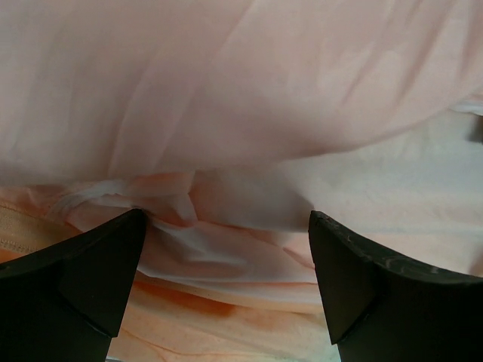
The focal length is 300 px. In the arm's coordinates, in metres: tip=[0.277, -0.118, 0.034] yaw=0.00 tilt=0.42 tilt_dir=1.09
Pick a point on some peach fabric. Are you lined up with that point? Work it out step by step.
Peach fabric: pixel (241, 113)
Going straight down, the gripper lands at: (222, 208)
Gap right in the picture: about 0.010 m
Gap up in the picture: about 0.050 m
Picture right, in the arm's axes = (cos(yaw), sin(yaw)) = (cos(0.00), sin(0.00)) = (1.000, 0.000)
Picture up, in the arm's axes = (-sin(yaw), cos(yaw)) = (0.000, 1.000)
Move = gap right * picture right + gap up * picture up = 0.010 * (1.000, 0.000) + 0.050 * (0.000, 1.000) = (0.010, 0.050) m
Goal = tip + move = (0.277, -0.118) + (0.010, 0.050) = (0.287, -0.068) m
Length of the move = sqrt(0.010^2 + 0.050^2) = 0.051 m
Lined up (within 0.02 m)? 0.051 >= 0.02, so no
